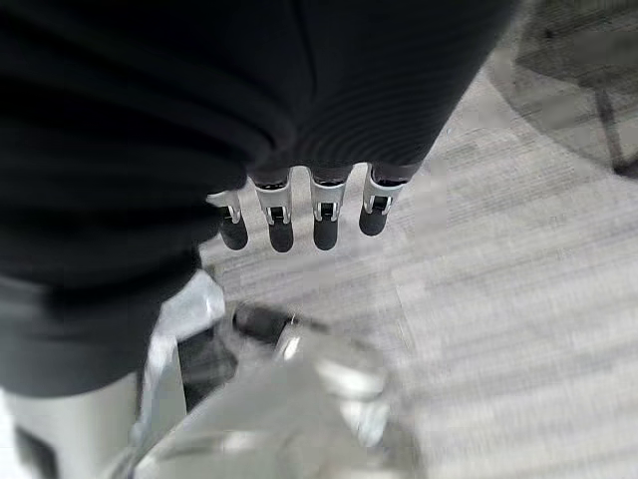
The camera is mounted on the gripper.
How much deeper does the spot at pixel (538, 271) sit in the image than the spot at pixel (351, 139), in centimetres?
About 50.4 cm
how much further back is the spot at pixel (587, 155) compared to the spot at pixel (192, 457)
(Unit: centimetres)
About 39.5 cm
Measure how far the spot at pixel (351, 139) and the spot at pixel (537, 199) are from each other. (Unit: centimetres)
About 67.4 cm
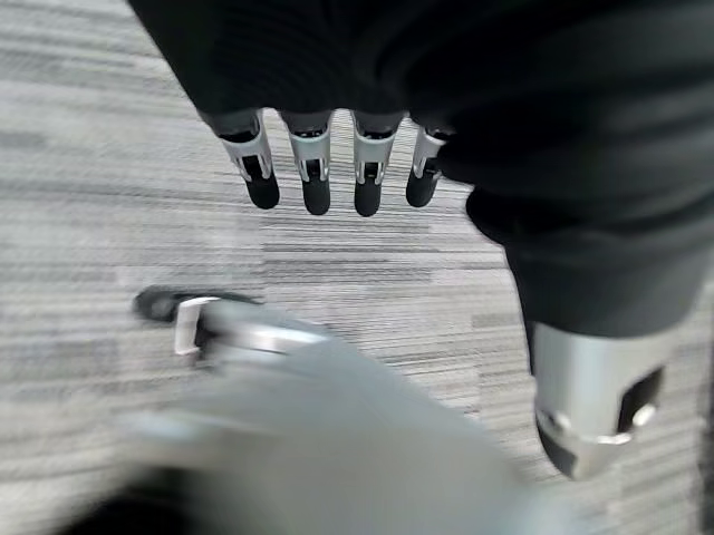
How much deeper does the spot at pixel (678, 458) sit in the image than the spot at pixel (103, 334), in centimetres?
About 54.7 cm
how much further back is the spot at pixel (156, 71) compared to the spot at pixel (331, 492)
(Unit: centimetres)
About 41.0 cm
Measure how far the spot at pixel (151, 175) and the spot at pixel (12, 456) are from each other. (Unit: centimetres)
About 43.5 cm
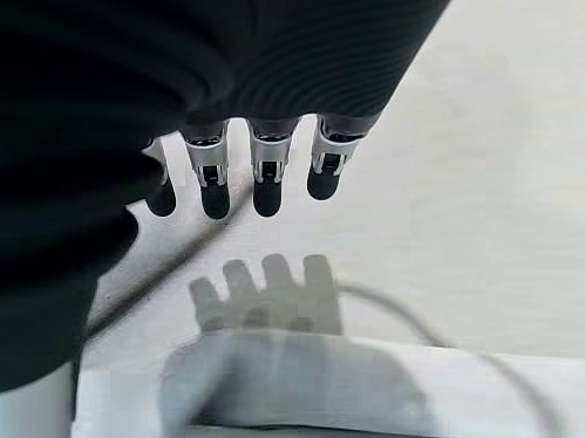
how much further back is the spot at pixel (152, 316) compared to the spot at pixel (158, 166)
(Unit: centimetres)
About 16.0 cm
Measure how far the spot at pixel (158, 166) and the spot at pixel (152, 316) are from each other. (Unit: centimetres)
About 18.7 cm
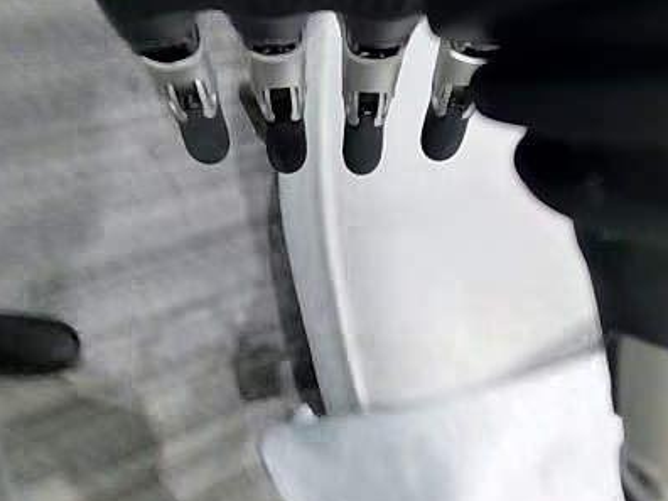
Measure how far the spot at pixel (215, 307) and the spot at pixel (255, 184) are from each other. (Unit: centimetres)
About 16.3 cm
